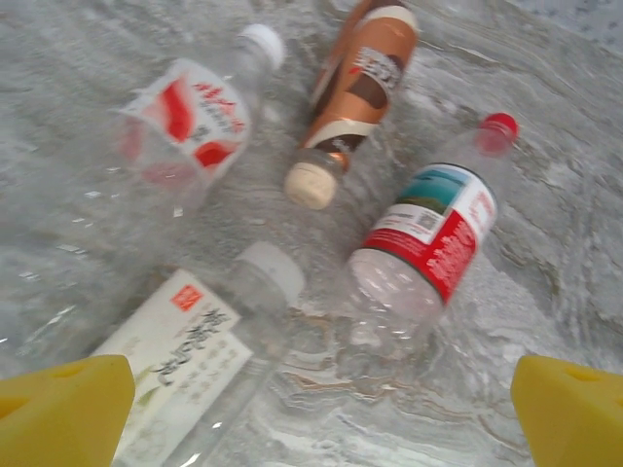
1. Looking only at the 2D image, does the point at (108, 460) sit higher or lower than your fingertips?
The point at (108, 460) is lower in the 2D image.
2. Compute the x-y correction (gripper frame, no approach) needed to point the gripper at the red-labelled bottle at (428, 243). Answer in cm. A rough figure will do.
The alignment correction needed for the red-labelled bottle at (428, 243) in the gripper's frame is 6 cm right and 3 cm down.
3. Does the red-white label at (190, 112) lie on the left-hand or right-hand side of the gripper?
Looks like left.
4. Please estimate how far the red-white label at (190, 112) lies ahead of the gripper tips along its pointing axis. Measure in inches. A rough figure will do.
Approximately 5 in.
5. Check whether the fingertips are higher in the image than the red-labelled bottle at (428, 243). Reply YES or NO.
NO.
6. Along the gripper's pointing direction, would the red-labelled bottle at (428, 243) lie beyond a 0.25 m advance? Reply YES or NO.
NO
